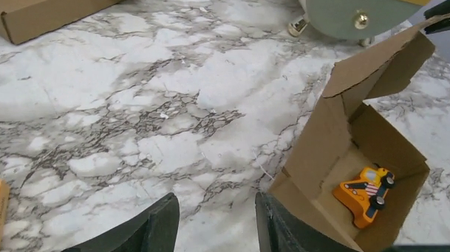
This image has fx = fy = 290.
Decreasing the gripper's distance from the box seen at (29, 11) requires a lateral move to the left.
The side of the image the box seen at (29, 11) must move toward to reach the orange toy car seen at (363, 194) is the right.
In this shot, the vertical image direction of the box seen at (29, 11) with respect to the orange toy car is up.
